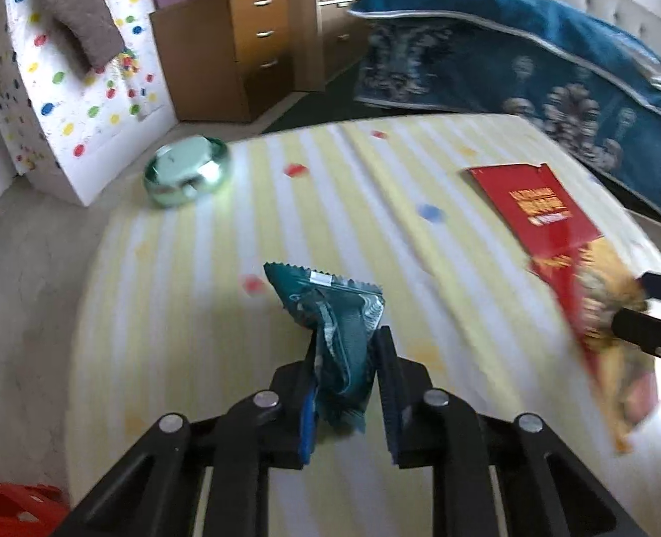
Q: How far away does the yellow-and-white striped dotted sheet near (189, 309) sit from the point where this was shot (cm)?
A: about 14.6 centimeters
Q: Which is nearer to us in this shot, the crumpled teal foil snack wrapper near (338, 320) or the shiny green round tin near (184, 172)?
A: the crumpled teal foil snack wrapper
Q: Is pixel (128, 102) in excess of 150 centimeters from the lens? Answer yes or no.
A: no
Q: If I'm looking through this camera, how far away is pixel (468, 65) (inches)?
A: about 13.2 inches
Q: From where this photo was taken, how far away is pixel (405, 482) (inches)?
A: about 3.7 inches
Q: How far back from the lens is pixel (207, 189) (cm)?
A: about 19.6 centimeters
